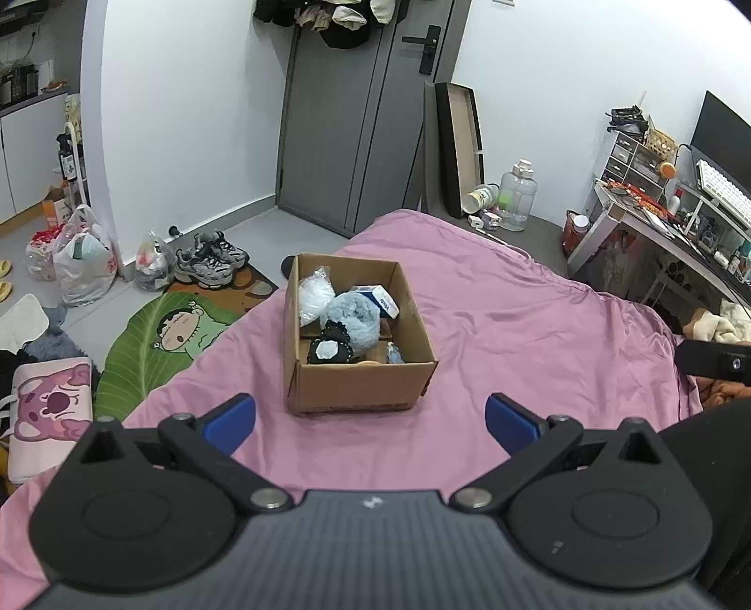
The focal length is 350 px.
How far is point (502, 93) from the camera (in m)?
1.041
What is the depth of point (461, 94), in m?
1.038
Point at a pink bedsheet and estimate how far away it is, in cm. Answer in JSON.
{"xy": [522, 331], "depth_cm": 60.2}
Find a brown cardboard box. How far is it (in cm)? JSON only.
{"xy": [317, 388], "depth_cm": 38.0}
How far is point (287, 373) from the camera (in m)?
0.404
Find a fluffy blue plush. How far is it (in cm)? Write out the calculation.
Location: (353, 310)
Edge pixels: (331, 301), (378, 340)
Size in pixels = sqrt((378 - 331)**2 + (340 - 301)**2) = 61 px
Real size ~ 8.1 cm
Depth = focal length * real size / size in pixels = 350 * 8.1 / 61 = 46.5 cm
